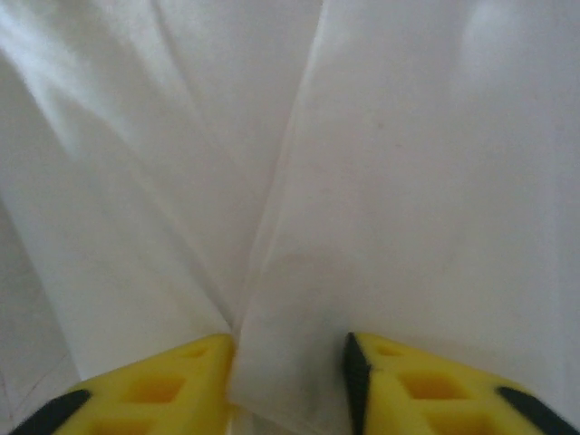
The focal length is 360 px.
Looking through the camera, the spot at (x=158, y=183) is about 11 cm away.
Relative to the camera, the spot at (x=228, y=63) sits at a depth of 11 cm.
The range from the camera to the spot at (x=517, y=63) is 11 cm.
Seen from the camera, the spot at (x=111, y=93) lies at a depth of 11 cm.
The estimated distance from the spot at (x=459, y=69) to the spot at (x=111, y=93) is 11 cm.
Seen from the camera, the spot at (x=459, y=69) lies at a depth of 11 cm.
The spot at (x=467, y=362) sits 10 cm from the camera.
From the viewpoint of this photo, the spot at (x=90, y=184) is 11 cm away.
